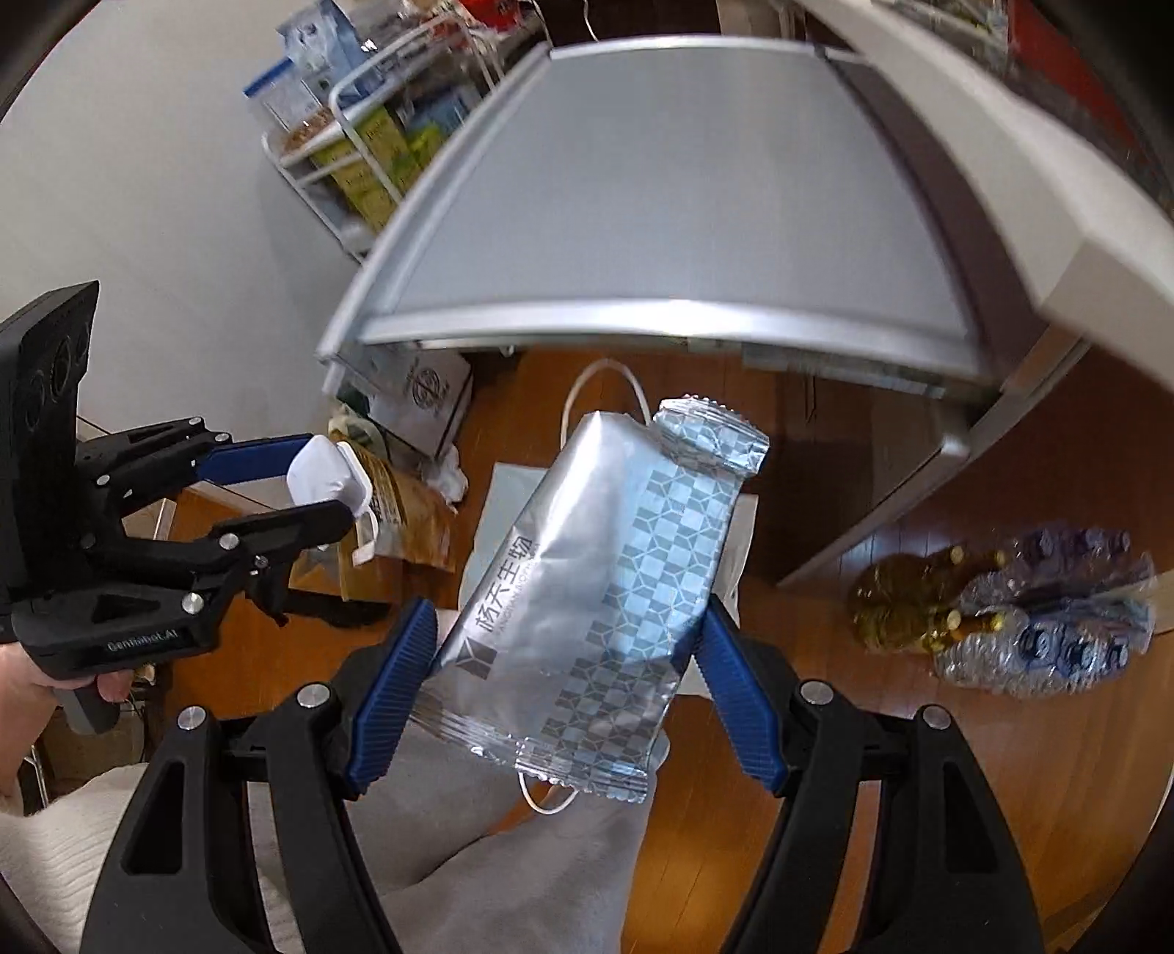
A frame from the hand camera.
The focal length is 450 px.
To fit around the crinkly silver foil pouch, the fingers should spread five centimetres.
